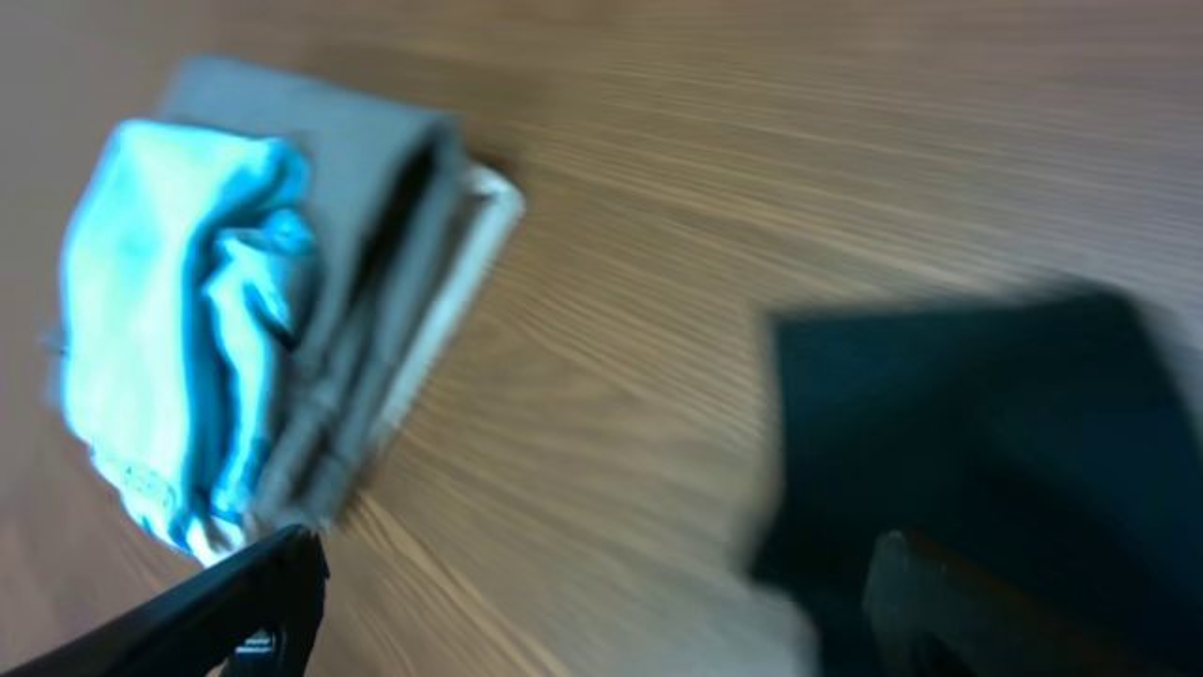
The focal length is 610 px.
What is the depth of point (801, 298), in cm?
24.5
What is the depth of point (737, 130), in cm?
27.7
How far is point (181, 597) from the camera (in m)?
0.07
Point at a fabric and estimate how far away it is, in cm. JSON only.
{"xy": [190, 256], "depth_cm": 28.8}
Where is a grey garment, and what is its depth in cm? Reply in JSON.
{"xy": [382, 147], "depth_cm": 28.8}
